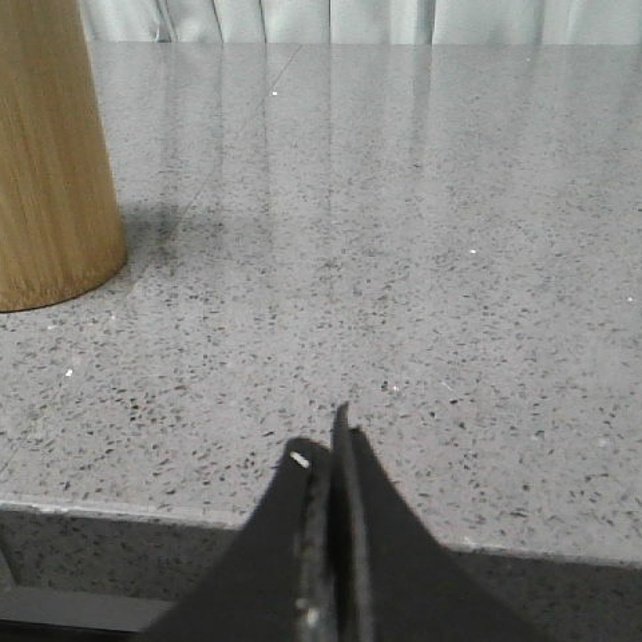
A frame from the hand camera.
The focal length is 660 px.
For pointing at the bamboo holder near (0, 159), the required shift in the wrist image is up.
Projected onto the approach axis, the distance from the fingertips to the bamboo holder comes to 14.4 cm.
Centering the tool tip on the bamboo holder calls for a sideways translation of 11.8 cm to the left.
